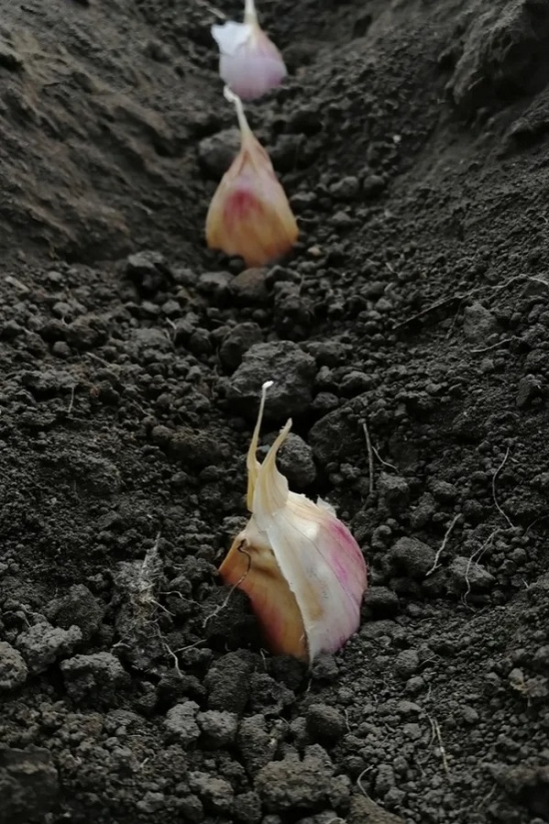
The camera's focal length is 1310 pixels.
The sprouting garlic clove at (x=294, y=563) vs pixel (x=445, y=254), which is nearer the lens? Answer: the sprouting garlic clove at (x=294, y=563)
What's the camera depth reading for pixel (x=363, y=301)? Answer: 10.7 inches
Where along the depth axis is pixel (x=493, y=144), counting from the camera? Answer: 10.8 inches
In this picture, how far from the camera is pixel (x=417, y=420)? Answer: 9.7 inches
Find the real distance, not the image one, between pixel (x=445, y=254) and the sprouting garlic clove at (x=294, y=563). Answer: 3.3 inches
how far between pixel (x=493, y=144) and pixel (x=363, y=301) Answer: 1.7 inches
